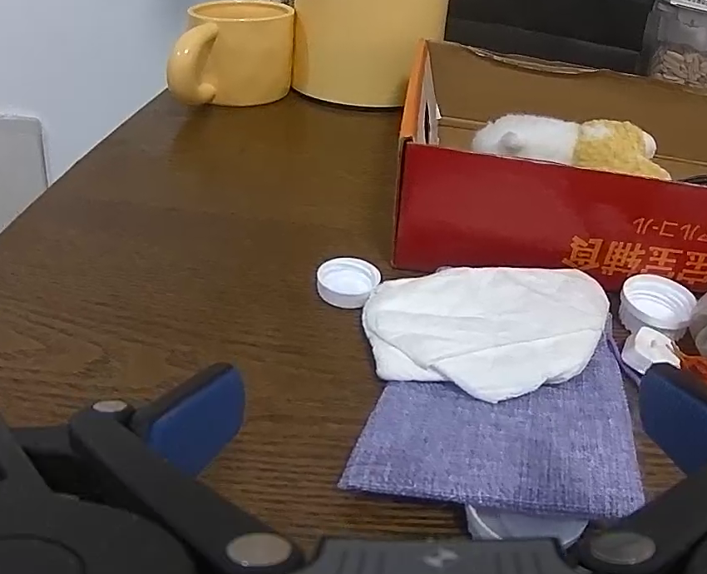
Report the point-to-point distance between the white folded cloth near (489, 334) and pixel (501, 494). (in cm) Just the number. 8.3
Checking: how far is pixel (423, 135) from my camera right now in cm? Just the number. 35.1
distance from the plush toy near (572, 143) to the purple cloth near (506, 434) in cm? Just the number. 21.7
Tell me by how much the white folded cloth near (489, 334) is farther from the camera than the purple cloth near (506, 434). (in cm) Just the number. 3.9
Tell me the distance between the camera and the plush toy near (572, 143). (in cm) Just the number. 35.8
